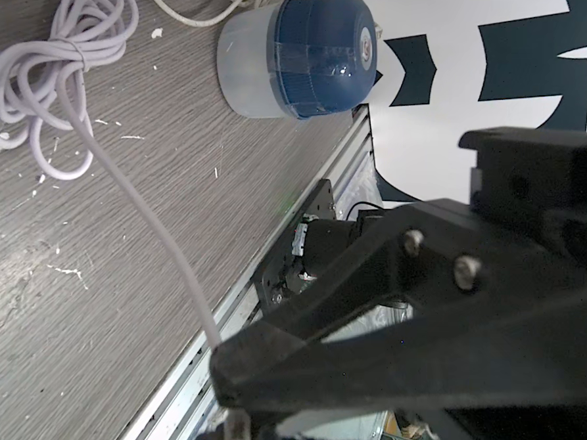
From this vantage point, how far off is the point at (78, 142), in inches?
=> 9.3 inches.
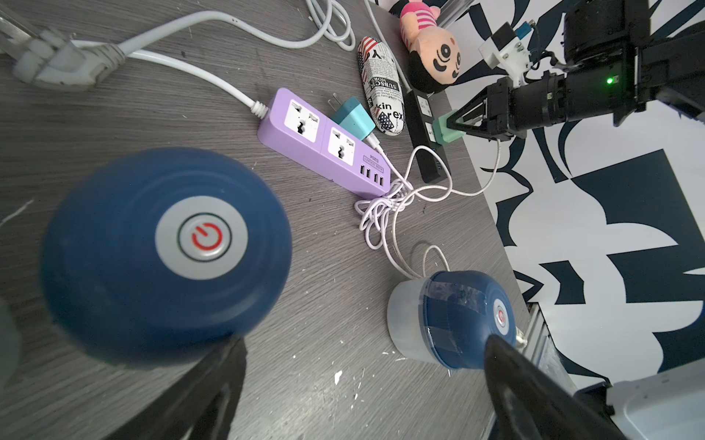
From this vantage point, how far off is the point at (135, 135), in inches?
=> 7.1 inches.
